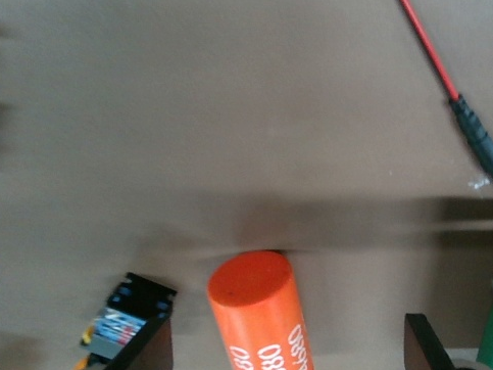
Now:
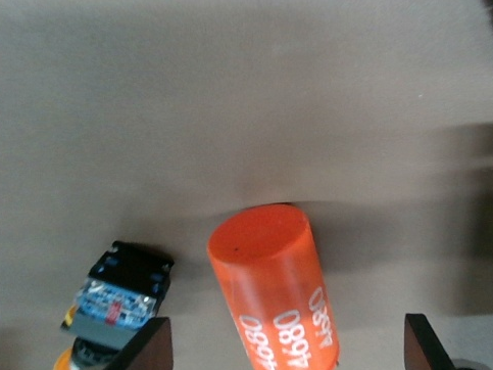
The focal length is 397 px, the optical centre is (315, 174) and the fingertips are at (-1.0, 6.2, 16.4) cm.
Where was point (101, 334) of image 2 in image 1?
[114, 352]
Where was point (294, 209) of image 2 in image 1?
[281, 257]
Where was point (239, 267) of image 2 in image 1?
[232, 308]
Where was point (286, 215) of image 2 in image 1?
[274, 263]
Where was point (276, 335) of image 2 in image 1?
[259, 364]
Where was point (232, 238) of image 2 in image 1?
[227, 283]
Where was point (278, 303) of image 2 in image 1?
[263, 339]
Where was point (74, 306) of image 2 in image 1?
[91, 327]
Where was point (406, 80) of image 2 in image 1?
[379, 160]
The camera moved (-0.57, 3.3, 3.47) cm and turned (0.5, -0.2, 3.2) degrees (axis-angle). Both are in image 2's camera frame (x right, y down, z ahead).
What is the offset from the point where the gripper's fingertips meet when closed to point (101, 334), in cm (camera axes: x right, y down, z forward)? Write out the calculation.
Match in image 1: (114, 352)
Lens distortion: small
Corrected for the turn = (114, 352) rotated by (-0.5, 0.2, -3.2) degrees = (125, 367)
Disparity in y = 367 − 334 = 33 px
Pixels from centre = 367 − 174 = 193 px
Depth = (focal length × move down − pixels from centre × move ahead) / disparity = (397 × 3.3 − 193 × 3.47) / 33 = (1310.1 − 669.71) / 33 = 640.39 / 33 = 19.4 cm
Right of the camera ≈ -10.6 cm
Down from the camera ≈ 7.9 cm
Offset = (right, down, depth) − fingertips = (-10.6, 7.9, 19.4) − (-1.0, 6.2, 16.4) = (-9.6, 1.7, 3.0) cm
If I closed now, would that point be between the fingertips? no
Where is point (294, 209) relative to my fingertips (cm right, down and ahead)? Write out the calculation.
Match in image 1: (281, 257)
Lens distortion: small
Corrected for the turn = (281, 257) rotated by (-0.5, 0.2, -3.2) degrees = (287, 262)
Disparity in y = 262 − 209 = 53 px
Pixels from centre = 262 − 174 = 88 px
Depth = (focal length × move down − pixels from centre × move ahead) / disparity = (397 × 3.3 − 88 × 3.47) / 53 = (1310.1 − 305.36) / 53 = 1004.74 / 53 = 19.0 cm
Right of the camera = (x − centre x) × depth / focal length = (294 − 315) × 19.0 / 397 = -1.0 cm
Down from the camera = (y − centre y) × depth / focal length = (209 − 174) × 19.0 / 397 = 1.7 cm
Offset = (right, down, depth) − fingertips = (-1.0, 1.7, 19.0) − (-1.0, 6.2, 16.4) = (0.0, -4.5, 2.6) cm
If I closed now, would that point be between the fingertips? no
